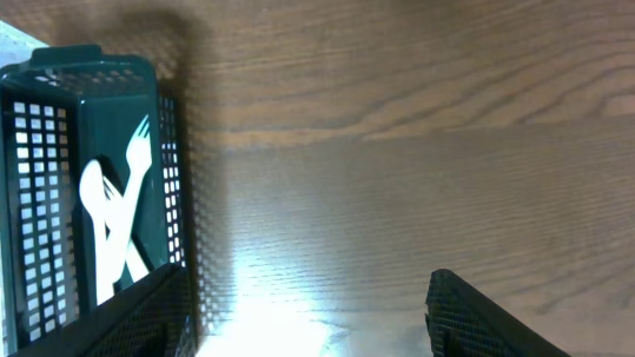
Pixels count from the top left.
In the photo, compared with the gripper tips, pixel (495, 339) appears lower.
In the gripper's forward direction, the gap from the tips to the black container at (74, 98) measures 27 centimetres.
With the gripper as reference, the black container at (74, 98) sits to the left.
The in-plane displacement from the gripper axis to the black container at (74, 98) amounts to 22 centimetres left and 3 centimetres down.
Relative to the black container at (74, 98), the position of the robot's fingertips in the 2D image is lower.
